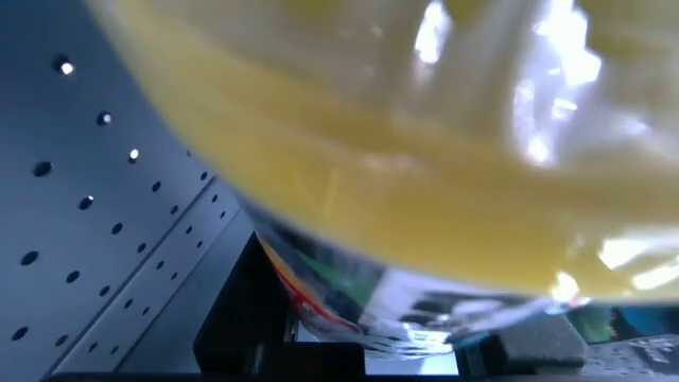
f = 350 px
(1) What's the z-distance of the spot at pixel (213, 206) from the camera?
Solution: Approx. 20.9 cm
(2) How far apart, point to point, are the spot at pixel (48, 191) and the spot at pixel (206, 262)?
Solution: Approx. 12.6 cm
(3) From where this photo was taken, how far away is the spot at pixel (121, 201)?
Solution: Approx. 13.7 cm
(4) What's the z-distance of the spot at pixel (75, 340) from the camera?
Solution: Approx. 14.9 cm
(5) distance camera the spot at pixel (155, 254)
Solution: Approx. 17.5 cm
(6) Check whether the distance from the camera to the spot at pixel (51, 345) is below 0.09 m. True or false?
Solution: False
